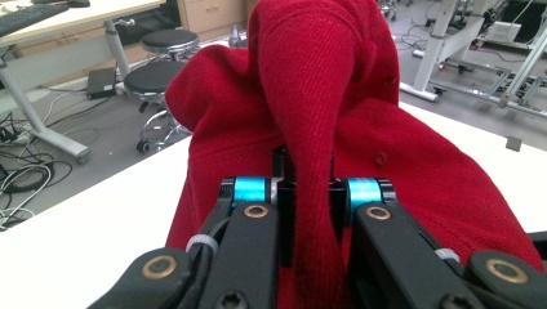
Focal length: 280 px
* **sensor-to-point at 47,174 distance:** 129.6 centimeters
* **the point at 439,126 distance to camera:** 55.6 centimeters
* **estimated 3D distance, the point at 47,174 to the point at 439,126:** 158.0 centimeters
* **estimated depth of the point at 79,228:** 35.8 centimeters
